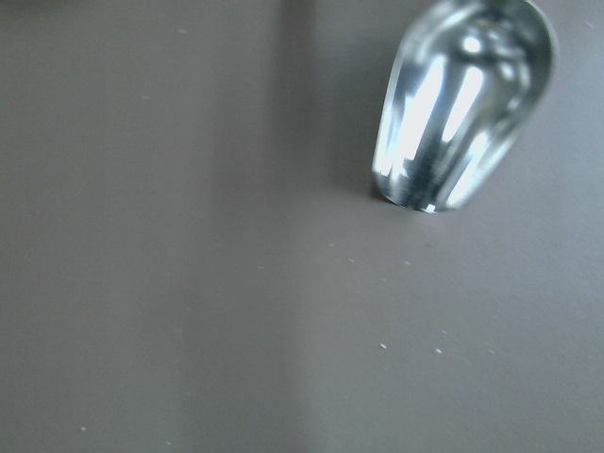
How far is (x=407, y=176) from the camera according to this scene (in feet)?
0.979

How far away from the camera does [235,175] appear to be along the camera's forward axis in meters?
0.324

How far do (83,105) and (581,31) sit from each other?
1.225 feet

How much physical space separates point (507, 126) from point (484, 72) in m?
0.039

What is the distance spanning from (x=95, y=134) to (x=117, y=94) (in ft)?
0.112

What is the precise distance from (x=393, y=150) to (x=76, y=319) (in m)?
0.261

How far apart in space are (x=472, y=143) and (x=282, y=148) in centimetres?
13.2

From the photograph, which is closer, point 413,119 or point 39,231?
point 413,119

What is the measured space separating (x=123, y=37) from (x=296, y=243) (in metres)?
0.205

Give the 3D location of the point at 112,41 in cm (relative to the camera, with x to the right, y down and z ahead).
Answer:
(-14.5, -14.0, 33.1)

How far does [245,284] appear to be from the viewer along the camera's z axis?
32.1 centimetres

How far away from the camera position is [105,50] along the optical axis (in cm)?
33.1

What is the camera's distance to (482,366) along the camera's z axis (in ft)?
1.028

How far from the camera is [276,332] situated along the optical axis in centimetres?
31.9

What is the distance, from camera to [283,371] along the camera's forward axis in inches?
12.53

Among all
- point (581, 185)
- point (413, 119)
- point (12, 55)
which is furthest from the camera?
point (12, 55)

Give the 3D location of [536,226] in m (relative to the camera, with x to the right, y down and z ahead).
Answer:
(0.168, 0.001, 0.314)

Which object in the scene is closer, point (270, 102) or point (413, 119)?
point (413, 119)

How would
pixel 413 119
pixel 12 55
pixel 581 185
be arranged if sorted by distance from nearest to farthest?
pixel 413 119, pixel 581 185, pixel 12 55

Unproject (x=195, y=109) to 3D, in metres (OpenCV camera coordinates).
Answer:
(-0.080, -0.086, 0.327)

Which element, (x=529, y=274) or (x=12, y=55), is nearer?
(x=529, y=274)

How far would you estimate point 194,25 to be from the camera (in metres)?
0.329

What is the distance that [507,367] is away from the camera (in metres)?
0.312
